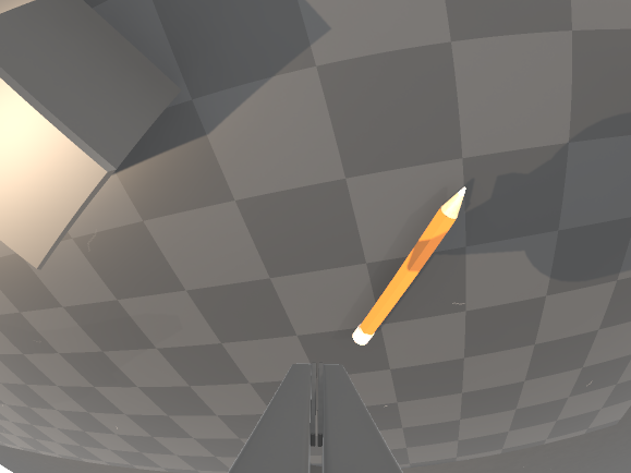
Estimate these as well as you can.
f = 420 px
Of the pencil at (410, 267) and the spot at pixel (143, 439), the more distant from the viewpoint is the spot at pixel (143, 439).
In camera coordinates, the block at (39, 119) has a depth of 7 cm.
Ranking the spot at pixel (101, 402) and the spot at pixel (535, 53) by depth, the farther comes out as the spot at pixel (101, 402).
